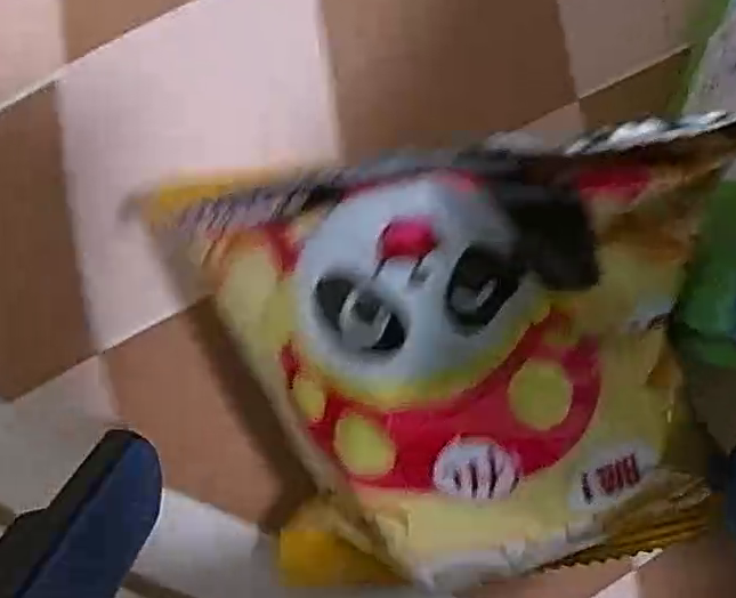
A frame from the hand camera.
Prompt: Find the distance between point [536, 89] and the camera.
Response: roughly 12.8 centimeters

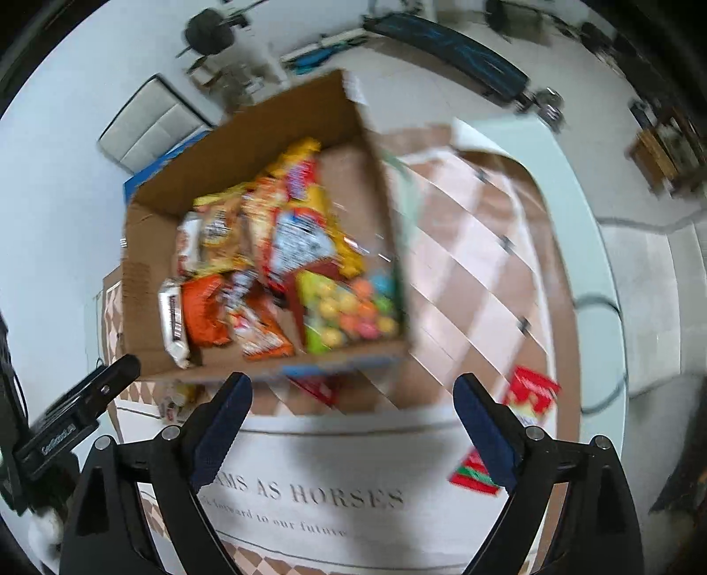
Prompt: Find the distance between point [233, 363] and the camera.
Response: roughly 30.0 centimeters

